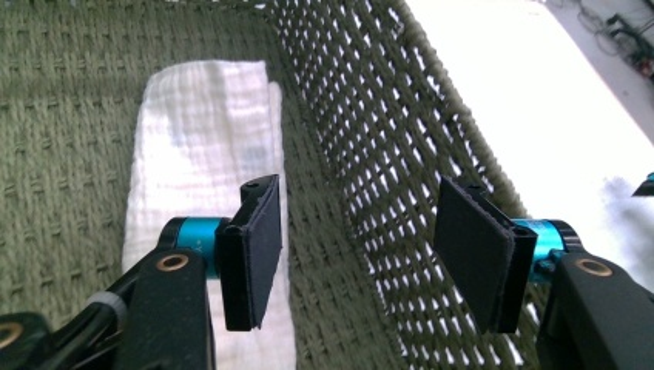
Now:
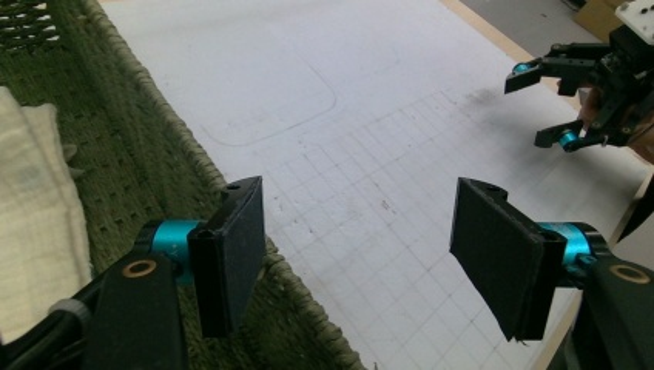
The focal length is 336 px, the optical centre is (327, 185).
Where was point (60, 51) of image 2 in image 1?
[262, 20]
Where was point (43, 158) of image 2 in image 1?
[271, 141]
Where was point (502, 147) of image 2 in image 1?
[630, 243]
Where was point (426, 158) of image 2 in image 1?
hidden
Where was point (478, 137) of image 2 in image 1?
[609, 226]
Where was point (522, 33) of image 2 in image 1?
hidden
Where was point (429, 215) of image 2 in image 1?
hidden
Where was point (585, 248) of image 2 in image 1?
on the gripper
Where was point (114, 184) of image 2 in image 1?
[303, 179]
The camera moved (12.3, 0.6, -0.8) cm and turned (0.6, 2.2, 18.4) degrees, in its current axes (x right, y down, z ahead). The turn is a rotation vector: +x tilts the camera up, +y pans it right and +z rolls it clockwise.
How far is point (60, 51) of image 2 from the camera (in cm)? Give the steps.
Match in image 1: (262, 20)
Lens distortion: small
Without the rotation = (262, 20) rotated by (-0.6, -2.2, -18.4) degrees = (200, 54)
Shift in x = 200 − 60 = 140 px
Pixels from centre = 200 − 327 = -127 px
Depth = (focal length × move right − pixels from centre × move ahead) / shift = (336 × 12.3 − (-127) × (-0.8)) / 140 = (4132.8 − 101.6) / 140 = 4031.2 / 140 = 28.8 cm
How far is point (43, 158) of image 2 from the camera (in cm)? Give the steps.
Match in image 1: (271, 141)
Lens distortion: small
Without the rotation = (271, 141) rotated by (-0.6, -2.2, -18.4) degrees = (247, 166)
Shift in x = 247 − 43 = 204 px
Pixels from centre = 247 − 327 = -80 px
Depth = (focal length × move right − pixels from centre × move ahead) / shift = (336 × 12.3 − (-80) × (-0.8)) / 204 = (4132.8 − 64) / 204 = 4068.8 / 204 = 19.9 cm
